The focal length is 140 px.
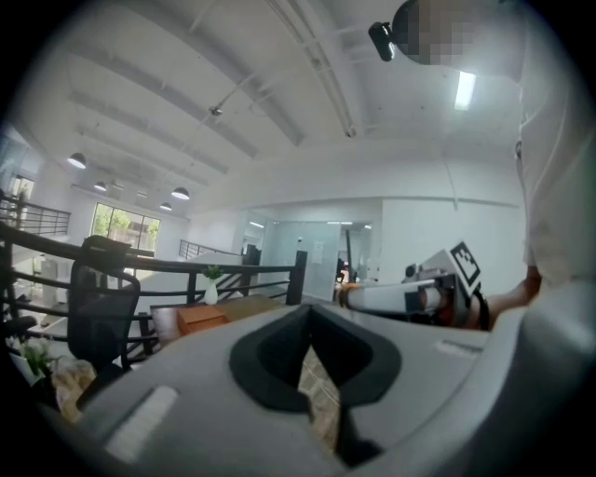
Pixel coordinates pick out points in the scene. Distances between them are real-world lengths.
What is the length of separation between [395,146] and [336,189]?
4.247 ft

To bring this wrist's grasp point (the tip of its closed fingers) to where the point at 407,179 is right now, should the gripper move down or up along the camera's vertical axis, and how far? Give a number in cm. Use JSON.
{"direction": "up", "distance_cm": 89.8}

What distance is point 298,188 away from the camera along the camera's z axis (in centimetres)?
267.1

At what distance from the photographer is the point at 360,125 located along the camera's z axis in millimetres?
1936

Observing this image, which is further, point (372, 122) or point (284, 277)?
point (284, 277)

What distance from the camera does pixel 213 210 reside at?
14.248 feet

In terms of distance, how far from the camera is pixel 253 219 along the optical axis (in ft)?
16.064

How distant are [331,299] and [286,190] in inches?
131.83

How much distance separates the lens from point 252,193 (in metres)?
3.384

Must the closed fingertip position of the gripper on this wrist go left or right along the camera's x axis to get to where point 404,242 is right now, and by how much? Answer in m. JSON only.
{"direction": "right", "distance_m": 1.363}

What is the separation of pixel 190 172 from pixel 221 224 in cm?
260.2

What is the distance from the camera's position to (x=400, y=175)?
1794mm

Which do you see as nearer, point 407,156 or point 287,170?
point 407,156

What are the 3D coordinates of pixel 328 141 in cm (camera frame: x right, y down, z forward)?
(48.2, -199.9, 260.6)

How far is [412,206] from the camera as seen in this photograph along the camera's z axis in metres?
1.715

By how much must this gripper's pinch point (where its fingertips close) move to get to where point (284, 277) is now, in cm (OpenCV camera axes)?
(-75.1, 142.3, 477.9)

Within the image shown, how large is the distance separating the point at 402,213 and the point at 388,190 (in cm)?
39.7

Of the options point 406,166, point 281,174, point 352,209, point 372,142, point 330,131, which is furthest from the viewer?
point 352,209

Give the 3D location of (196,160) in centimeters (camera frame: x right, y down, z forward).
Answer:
(-348.9, -241.4, 350.0)

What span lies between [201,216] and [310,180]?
530.9 cm

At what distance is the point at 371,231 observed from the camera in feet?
12.677

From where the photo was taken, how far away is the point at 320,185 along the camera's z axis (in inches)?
95.88

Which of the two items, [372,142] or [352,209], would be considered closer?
[372,142]

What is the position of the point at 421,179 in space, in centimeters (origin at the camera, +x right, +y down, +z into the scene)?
(170.5, -83.6, 163.4)

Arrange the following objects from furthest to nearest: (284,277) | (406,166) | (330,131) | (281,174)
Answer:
1. (284,277)
2. (281,174)
3. (330,131)
4. (406,166)

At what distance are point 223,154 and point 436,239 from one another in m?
5.420

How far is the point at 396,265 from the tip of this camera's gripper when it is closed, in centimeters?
205.4
